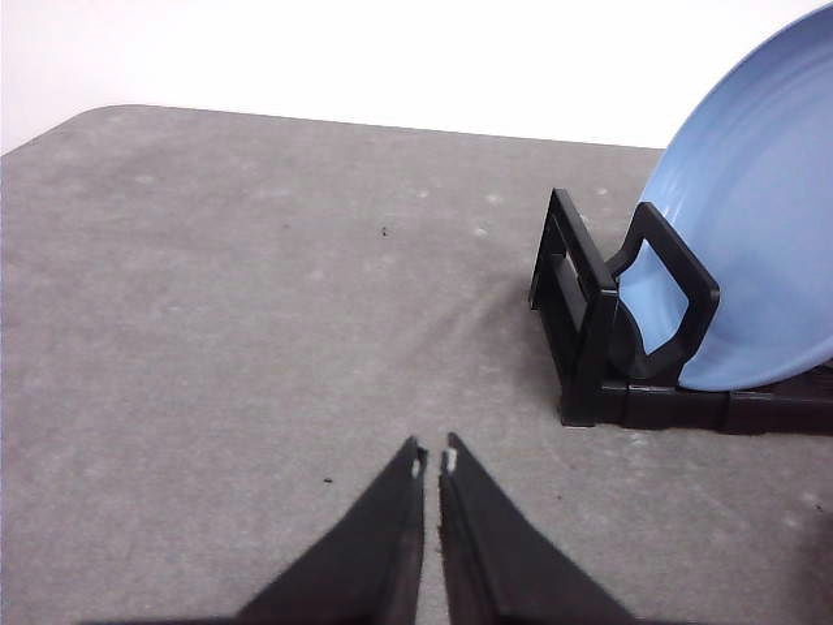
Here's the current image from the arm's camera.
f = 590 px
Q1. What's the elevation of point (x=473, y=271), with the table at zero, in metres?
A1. 0.000 metres

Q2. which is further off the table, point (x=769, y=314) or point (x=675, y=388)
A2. point (x=769, y=314)

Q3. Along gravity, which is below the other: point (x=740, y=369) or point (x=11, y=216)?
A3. point (x=11, y=216)

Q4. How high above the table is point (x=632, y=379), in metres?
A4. 0.027 metres

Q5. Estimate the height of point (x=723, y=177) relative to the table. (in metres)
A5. 0.105 metres

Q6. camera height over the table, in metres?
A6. 0.206 metres

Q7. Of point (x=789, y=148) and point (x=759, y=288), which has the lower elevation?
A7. point (x=759, y=288)

